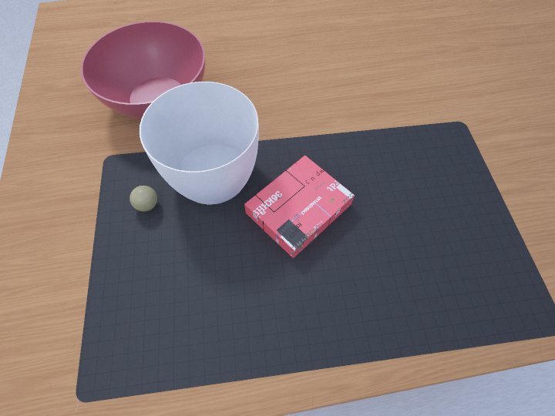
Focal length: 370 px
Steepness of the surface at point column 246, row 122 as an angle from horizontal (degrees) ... 83
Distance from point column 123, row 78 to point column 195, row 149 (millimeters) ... 212
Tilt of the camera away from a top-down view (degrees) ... 29
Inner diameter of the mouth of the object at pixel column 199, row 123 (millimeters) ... 158
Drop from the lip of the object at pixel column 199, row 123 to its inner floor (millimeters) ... 119
